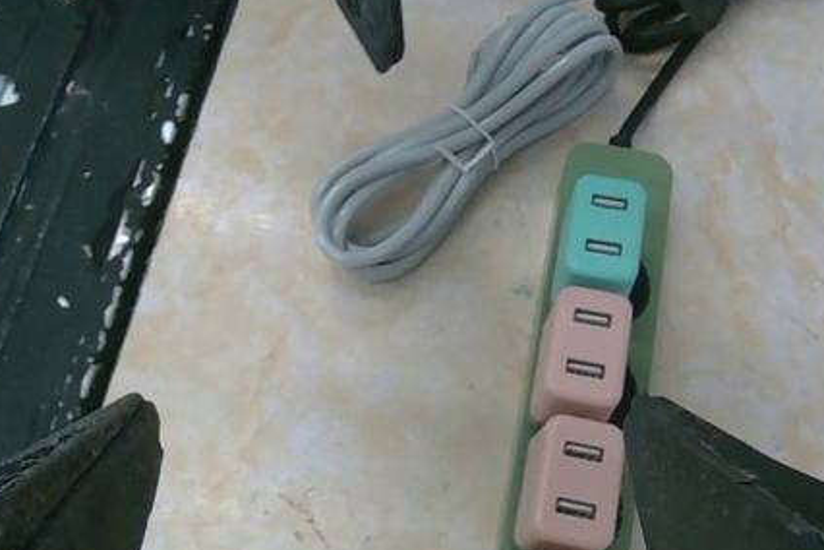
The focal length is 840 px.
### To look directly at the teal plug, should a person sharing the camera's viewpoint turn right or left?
Right.

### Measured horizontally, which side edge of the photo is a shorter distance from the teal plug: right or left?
Right.

